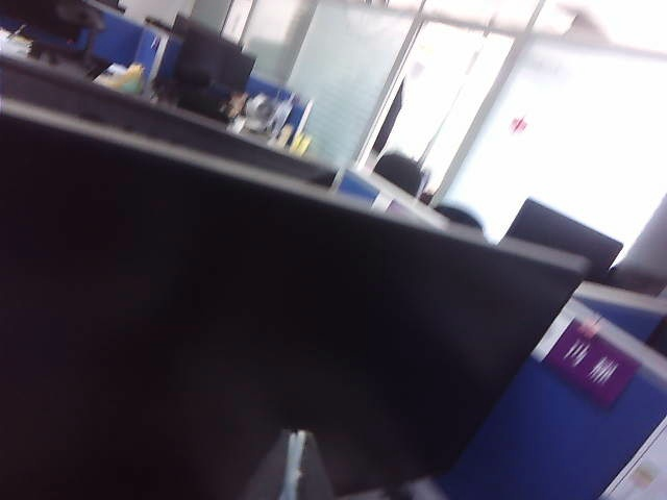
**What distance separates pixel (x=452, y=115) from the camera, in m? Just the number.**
3.35

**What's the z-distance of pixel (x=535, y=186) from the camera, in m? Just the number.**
2.92

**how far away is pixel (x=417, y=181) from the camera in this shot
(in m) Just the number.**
3.08

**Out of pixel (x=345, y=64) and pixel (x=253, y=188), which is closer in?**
pixel (x=253, y=188)

